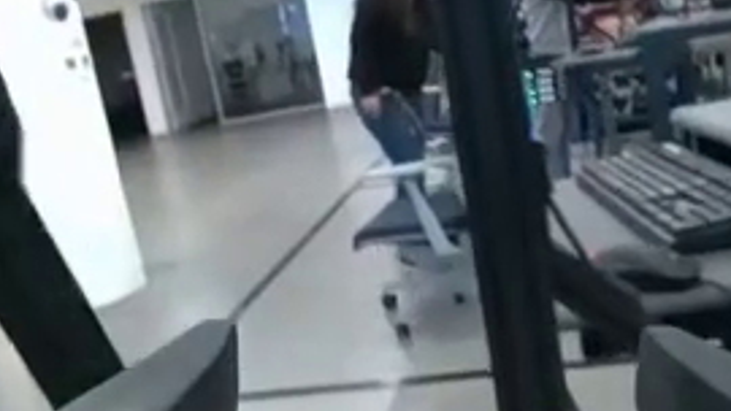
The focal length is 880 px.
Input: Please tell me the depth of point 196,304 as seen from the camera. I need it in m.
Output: Approx. 4.15 metres.
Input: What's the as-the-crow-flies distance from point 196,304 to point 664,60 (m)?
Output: Approx. 2.34 metres.
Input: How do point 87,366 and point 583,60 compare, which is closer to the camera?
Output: Point 87,366.
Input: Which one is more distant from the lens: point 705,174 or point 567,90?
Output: Point 567,90.
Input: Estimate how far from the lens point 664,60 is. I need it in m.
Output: Approx. 3.20 metres.
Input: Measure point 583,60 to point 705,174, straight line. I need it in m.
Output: Approx. 2.30 metres.
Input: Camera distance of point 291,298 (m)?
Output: Approx. 4.00 metres.
